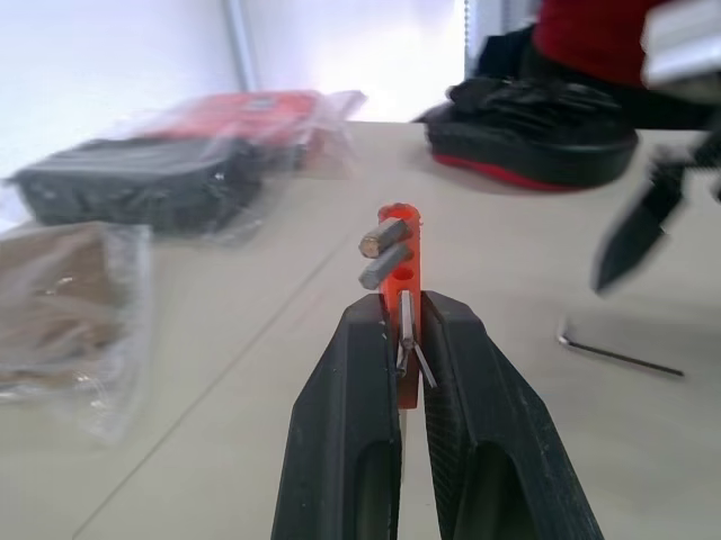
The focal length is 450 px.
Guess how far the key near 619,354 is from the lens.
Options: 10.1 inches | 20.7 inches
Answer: 10.1 inches
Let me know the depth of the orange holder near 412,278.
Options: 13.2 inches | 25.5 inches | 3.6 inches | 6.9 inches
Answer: 3.6 inches
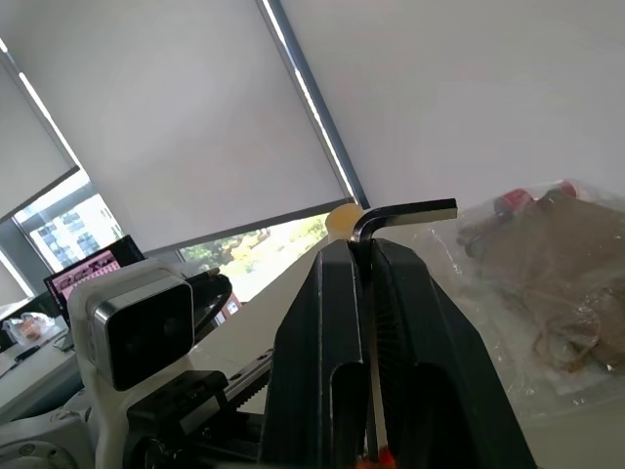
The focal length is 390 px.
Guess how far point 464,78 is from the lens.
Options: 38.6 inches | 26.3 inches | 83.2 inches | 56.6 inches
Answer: 26.3 inches
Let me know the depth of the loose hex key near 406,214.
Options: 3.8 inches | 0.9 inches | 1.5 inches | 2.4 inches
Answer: 3.8 inches
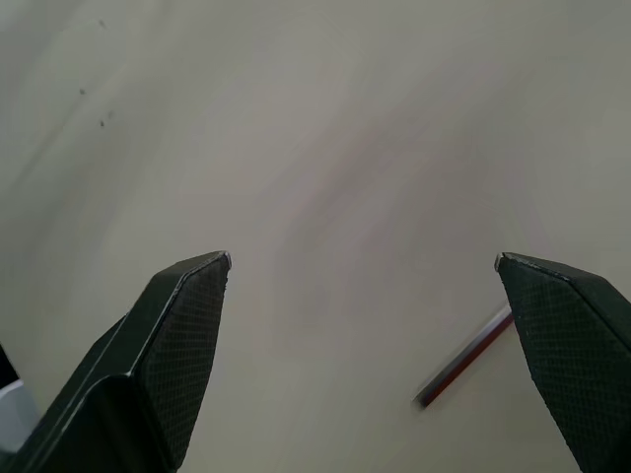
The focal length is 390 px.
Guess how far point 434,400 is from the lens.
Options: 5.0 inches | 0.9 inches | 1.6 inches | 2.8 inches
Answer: 5.0 inches
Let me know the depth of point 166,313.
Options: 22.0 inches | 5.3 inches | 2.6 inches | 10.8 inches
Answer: 2.6 inches
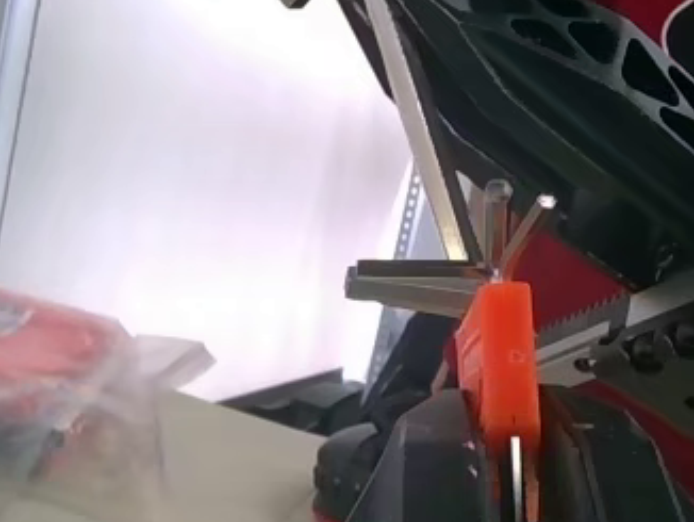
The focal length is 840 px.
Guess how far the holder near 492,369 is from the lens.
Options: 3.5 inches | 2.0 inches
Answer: 3.5 inches
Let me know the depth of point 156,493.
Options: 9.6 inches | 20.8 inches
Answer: 20.8 inches
